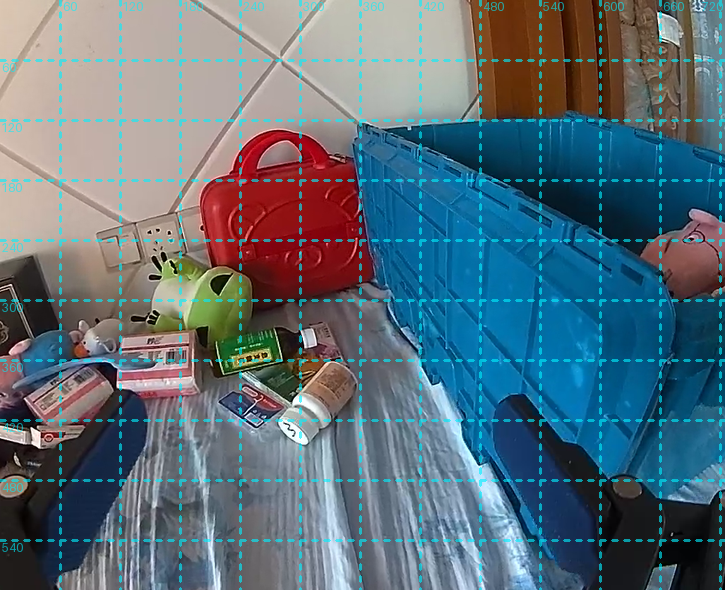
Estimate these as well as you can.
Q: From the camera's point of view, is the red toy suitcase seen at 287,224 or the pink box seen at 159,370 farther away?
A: the red toy suitcase
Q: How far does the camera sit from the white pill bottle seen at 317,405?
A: 48.7 centimeters
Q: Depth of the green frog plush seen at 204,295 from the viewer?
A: 61.0 centimeters
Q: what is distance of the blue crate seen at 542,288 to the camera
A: 21.2 centimeters
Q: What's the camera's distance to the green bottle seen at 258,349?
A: 56.6 centimeters
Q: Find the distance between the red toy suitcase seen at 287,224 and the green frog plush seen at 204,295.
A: 17.8 centimeters
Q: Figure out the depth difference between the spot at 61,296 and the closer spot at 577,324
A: 52.2 centimeters
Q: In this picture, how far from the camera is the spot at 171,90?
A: 66.2 centimeters
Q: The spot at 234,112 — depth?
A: 73.0 centimeters
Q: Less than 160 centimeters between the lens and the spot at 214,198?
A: yes
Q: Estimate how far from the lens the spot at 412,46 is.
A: 82.1 centimeters
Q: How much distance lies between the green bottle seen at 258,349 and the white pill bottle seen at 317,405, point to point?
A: 13.0 centimeters
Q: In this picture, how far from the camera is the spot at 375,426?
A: 50.1 centimeters
